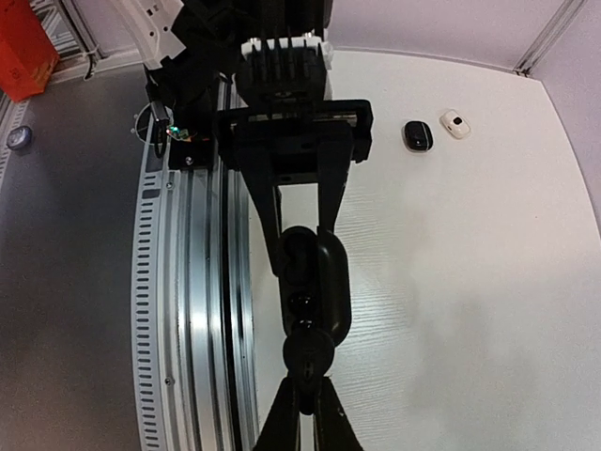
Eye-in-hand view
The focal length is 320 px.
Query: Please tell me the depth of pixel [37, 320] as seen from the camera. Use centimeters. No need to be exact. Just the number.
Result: 36
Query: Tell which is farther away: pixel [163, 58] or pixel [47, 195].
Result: pixel [47, 195]
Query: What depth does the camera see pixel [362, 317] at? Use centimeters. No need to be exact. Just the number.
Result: 40
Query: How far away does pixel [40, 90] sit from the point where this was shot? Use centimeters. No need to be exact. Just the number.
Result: 49
